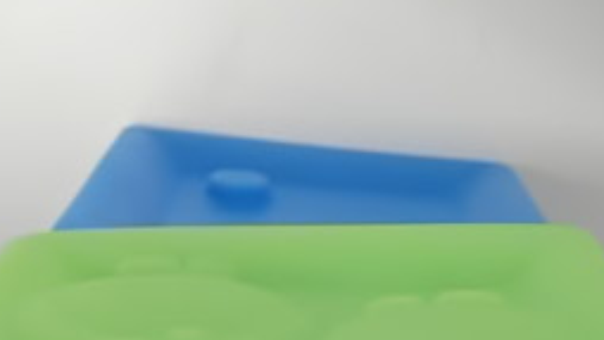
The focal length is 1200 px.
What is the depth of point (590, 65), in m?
0.163
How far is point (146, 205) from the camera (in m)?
0.142
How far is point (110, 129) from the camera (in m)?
0.166
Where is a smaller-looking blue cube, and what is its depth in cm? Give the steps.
Position in the image: (165, 177)
Edges: (91, 177), (517, 177)
Apparent size = 517 - 91 = 426 px
Real size: about 5.7 cm
Depth = focal length * real size / apparent size = 1200 * 5.7 / 426 = 16.1 cm
